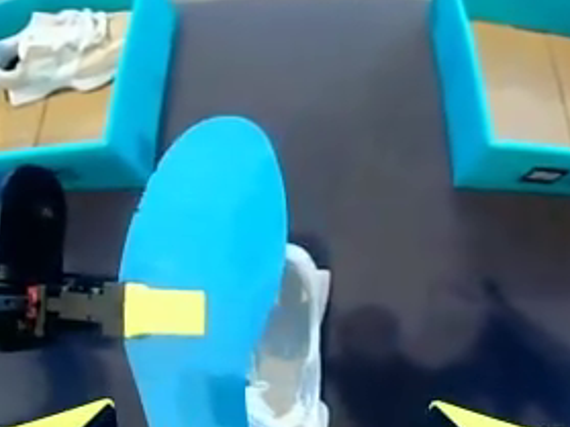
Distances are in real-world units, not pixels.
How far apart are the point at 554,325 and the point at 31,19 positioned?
91.6cm

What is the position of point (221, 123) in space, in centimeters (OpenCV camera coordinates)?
(-3.6, -5.2, 24.2)

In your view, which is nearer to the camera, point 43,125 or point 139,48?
point 139,48

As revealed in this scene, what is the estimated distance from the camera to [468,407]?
18.39 inches

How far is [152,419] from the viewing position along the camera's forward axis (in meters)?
0.212

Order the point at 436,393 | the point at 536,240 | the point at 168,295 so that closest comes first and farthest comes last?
the point at 168,295 < the point at 436,393 < the point at 536,240

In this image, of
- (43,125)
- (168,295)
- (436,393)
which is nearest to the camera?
(168,295)

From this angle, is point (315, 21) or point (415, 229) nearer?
point (415, 229)

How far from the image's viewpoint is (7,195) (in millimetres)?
208

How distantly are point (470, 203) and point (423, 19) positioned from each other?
0.310 m

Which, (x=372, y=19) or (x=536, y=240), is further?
(x=372, y=19)

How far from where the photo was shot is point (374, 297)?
514 millimetres

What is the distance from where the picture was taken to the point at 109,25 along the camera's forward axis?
0.558 metres

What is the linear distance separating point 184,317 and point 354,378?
13.74 inches

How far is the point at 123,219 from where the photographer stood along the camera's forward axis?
564 millimetres

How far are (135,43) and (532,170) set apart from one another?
51.0cm

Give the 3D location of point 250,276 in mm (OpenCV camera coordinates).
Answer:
(-17, 32, 215)

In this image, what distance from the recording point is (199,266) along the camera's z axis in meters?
0.218

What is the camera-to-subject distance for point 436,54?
588 mm

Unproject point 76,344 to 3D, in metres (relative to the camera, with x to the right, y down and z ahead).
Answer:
(-0.288, 0.176, 0.524)

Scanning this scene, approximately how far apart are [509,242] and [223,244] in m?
0.446

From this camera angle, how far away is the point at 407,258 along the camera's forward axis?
1.717ft

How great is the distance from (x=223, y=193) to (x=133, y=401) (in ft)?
1.332
